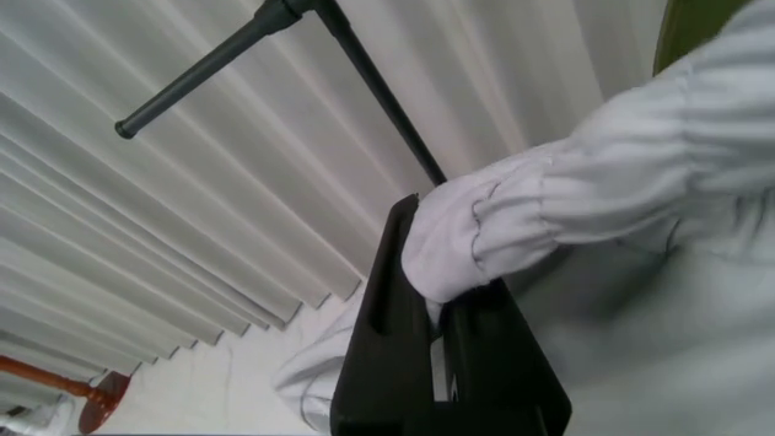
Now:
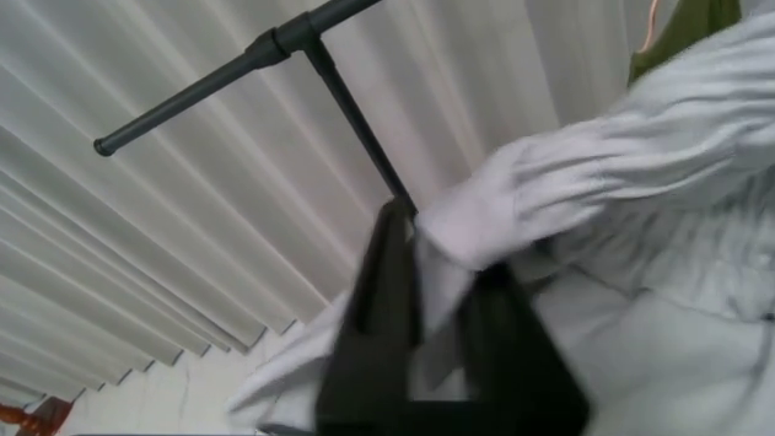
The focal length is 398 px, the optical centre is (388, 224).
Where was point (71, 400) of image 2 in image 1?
[129, 375]
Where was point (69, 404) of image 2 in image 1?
[127, 378]
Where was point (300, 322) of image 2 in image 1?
[335, 296]
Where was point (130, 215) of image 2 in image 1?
[164, 199]
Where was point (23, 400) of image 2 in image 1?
[88, 375]
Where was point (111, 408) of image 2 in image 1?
[164, 382]
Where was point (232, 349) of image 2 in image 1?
[271, 326]
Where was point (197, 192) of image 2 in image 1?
[225, 172]
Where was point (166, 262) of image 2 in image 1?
[201, 243]
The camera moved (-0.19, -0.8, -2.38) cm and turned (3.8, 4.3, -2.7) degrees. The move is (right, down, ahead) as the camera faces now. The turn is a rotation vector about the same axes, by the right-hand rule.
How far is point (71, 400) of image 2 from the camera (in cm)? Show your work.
Same point in image 1: (129, 375)
Lens distortion: small
With the camera's turn undone = (129, 375) rotated by (-3.8, -4.3, 2.7) degrees = (68, 401)
Disparity in x = 68 − 71 = -3 px, too small to triangulate
Estimated depth ≈ 210.5 cm
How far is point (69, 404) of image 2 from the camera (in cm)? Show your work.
Same point in image 1: (127, 378)
Lens distortion: small
With the camera's turn undone = (127, 378) rotated by (-3.8, -4.3, 2.7) degrees = (65, 405)
Disparity in x = 65 − 69 = -4 px, too small to triangulate
Estimated depth ≈ 210.4 cm
